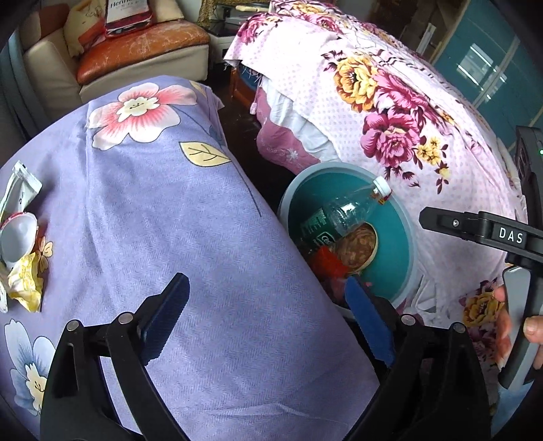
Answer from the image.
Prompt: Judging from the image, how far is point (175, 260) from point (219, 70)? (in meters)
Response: 1.337 meters.

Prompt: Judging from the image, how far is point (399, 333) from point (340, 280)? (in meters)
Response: 0.233 meters.

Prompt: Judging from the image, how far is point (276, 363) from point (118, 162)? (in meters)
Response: 0.237 meters.

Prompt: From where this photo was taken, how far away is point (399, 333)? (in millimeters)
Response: 61 millimeters.

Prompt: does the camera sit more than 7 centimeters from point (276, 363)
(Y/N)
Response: Y.

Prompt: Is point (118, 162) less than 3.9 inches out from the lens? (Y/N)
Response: N.

